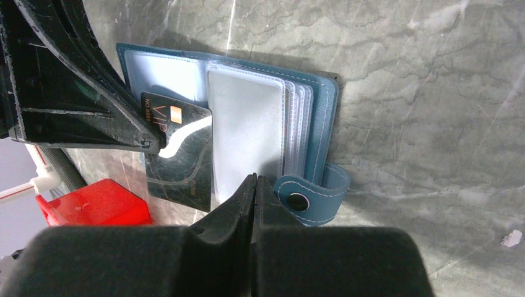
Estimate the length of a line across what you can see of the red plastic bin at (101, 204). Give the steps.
Actual size ≈ 12.7 cm
Edges: (37, 202), (145, 202)
Apparent size = 145 - 37 = 108 px
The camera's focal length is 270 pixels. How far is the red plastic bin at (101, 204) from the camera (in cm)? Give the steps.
Distance from the camera = focal length × actual size / apparent size = 270 × 12.7 / 108 = 31.8 cm
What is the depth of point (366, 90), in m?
0.113
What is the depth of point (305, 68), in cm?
12.7
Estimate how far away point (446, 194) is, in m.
0.107
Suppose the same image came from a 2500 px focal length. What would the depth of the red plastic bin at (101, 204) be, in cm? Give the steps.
Distance from the camera = focal length × actual size / apparent size = 2500 × 12.7 / 108 = 294.0 cm
